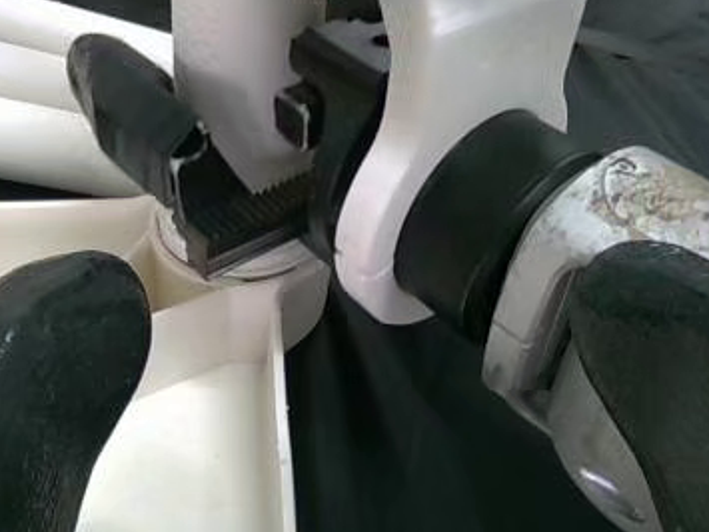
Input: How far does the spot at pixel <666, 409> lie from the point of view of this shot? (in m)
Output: 0.085 metres
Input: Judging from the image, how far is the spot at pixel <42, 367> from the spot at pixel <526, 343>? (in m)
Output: 0.099 metres
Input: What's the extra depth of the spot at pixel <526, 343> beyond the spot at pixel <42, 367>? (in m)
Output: 0.079 metres
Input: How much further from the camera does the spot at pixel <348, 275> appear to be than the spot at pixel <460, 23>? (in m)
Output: 0.031 metres
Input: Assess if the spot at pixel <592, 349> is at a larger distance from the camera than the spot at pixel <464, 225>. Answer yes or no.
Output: No
